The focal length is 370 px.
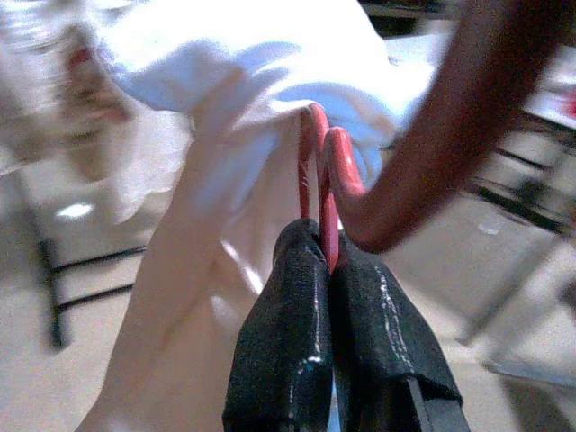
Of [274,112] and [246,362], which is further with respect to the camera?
[274,112]

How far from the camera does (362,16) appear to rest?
16.7 cm

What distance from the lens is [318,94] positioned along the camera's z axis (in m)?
0.128

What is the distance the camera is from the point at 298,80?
12.6cm

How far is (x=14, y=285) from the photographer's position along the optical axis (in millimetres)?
944

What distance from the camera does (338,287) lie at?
0.231ft

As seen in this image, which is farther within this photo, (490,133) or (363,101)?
(363,101)

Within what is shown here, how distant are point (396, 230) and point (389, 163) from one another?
0.038ft

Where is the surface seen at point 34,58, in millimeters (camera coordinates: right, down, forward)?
(-438, -271, 599)

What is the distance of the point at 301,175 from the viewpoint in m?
0.114

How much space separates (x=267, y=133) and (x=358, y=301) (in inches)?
2.98

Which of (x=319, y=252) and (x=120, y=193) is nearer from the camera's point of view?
(x=319, y=252)

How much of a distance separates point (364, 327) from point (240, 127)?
89mm

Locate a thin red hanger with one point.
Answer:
(327, 202)

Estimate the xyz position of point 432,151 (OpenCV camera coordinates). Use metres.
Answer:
(0.022, -0.011, 0.058)

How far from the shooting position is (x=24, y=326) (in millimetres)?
877

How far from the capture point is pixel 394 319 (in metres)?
0.062

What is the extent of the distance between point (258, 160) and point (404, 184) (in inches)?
3.05
